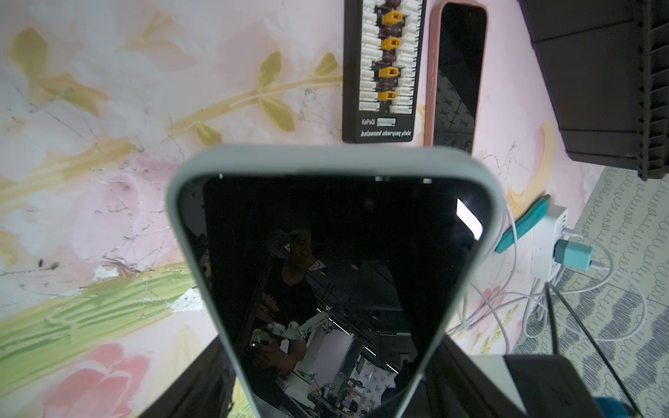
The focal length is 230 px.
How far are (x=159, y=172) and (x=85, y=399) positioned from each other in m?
0.155

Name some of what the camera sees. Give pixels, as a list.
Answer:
- phone [325, 253]

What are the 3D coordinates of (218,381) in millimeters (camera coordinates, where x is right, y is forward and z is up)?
(-34, 71, -50)

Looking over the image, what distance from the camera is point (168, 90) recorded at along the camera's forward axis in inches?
5.51

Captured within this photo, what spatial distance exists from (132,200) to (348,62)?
17.3 cm

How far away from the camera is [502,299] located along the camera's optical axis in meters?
0.459

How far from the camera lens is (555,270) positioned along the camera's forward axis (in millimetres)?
489

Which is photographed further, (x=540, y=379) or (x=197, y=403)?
(x=540, y=379)

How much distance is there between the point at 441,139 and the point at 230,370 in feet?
0.850

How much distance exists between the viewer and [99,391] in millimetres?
163

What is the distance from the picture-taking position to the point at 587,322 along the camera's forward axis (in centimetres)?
55.1

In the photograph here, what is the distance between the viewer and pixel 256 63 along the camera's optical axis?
159mm

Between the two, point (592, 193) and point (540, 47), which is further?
point (592, 193)

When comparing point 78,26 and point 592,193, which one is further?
point 592,193

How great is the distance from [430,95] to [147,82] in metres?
0.231

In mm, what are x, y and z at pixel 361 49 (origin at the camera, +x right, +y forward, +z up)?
(23, 175, 108)

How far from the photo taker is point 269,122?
0.171 meters

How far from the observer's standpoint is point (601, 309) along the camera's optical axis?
0.542 meters
